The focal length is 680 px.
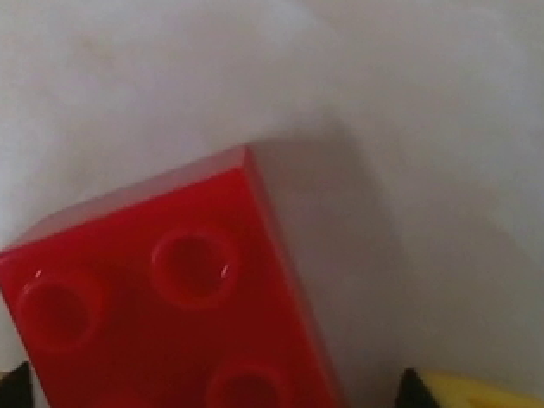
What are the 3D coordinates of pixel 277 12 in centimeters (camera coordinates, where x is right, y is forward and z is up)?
(0.1, 8.8, 2.5)

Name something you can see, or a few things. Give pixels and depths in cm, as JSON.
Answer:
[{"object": "red lego", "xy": [194, 384], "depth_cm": 7.9}]

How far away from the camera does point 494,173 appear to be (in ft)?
0.30

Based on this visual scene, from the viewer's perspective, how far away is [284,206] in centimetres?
9.4

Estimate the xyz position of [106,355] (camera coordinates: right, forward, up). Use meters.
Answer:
(-0.019, 0.078, -0.017)

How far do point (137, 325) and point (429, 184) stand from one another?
4.3 cm

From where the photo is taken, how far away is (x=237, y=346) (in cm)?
7.8

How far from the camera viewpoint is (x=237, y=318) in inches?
3.05

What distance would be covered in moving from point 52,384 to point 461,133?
6.0cm

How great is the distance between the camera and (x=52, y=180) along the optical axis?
0.307 feet

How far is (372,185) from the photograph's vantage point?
0.09 metres

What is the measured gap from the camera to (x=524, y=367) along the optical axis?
0.10 metres

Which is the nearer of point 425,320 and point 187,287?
point 187,287

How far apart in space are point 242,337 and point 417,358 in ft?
0.10

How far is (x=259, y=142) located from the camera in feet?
0.30

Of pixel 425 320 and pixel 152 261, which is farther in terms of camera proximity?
pixel 425 320

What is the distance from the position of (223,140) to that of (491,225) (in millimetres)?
38
